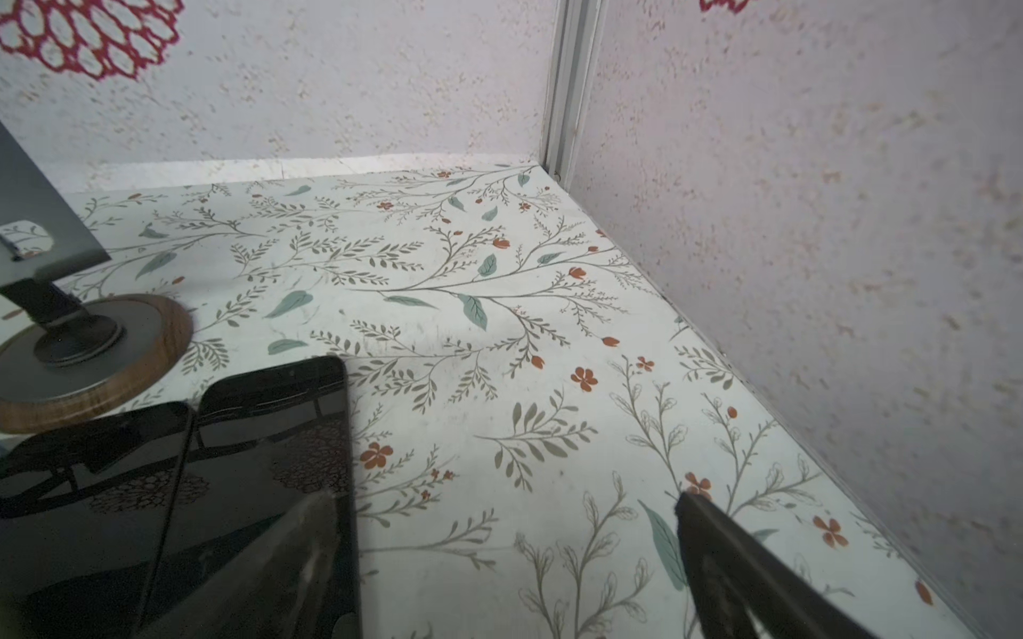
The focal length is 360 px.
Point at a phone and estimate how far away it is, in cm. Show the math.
Location: (268, 456)
Edges: (177, 496), (352, 497)
Size in pixels = √((352 - 177)² + (497 - 496)²) = 175 px
True size ≈ 7.4 cm
Distance = focal length × true size / size in pixels = 360 × 7.4 / 175 = 15.2 cm
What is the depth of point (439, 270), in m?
0.29
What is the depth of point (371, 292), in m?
0.27
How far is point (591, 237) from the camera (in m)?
0.35
